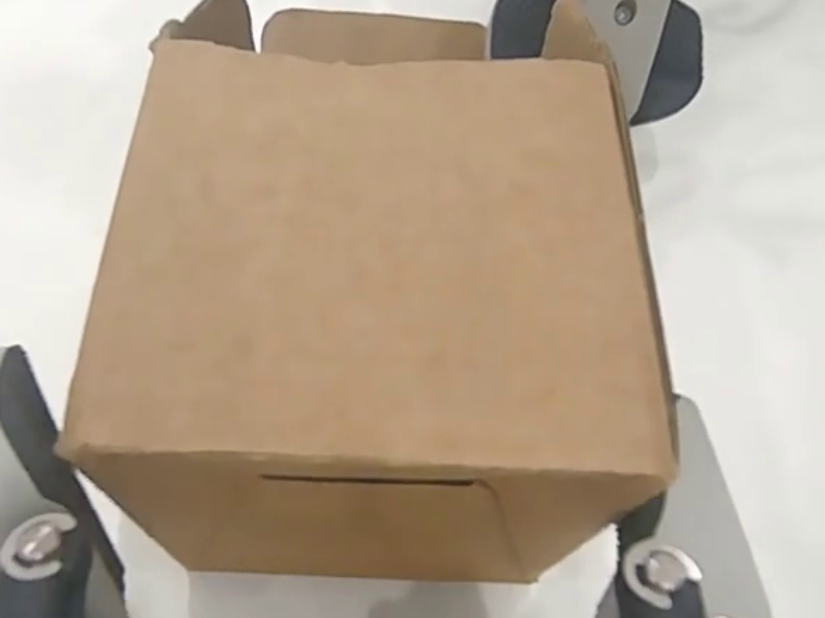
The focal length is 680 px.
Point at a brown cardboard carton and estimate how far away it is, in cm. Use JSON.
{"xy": [377, 266], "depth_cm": 10.0}
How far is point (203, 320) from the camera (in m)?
0.096
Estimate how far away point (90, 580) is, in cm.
8.3
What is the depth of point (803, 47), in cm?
24.6
